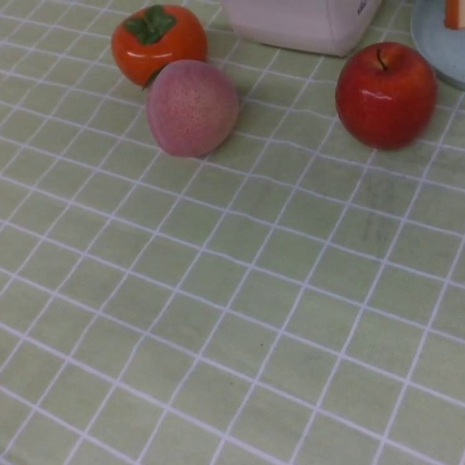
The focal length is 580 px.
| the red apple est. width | 7.8 centimetres |
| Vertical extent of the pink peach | 7.6 centimetres |
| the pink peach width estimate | 7.7 centimetres |
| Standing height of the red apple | 7.1 centimetres |
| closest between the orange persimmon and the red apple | The red apple |
